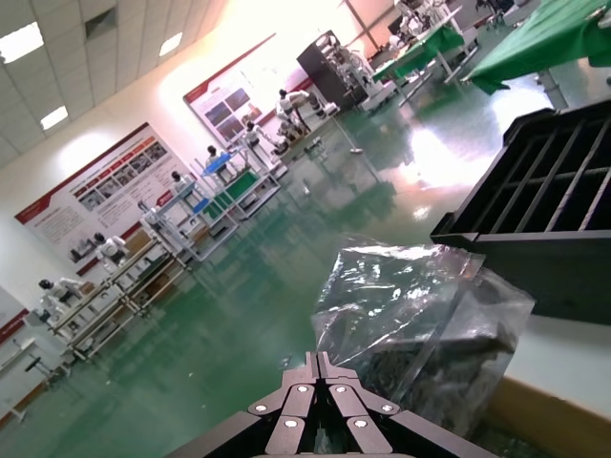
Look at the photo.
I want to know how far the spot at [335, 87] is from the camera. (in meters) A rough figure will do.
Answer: approximately 6.91 m
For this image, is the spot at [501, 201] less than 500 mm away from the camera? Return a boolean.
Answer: false
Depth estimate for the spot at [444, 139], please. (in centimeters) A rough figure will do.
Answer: approximately 354 cm
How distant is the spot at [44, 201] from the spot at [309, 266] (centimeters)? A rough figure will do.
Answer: approximately 505 cm
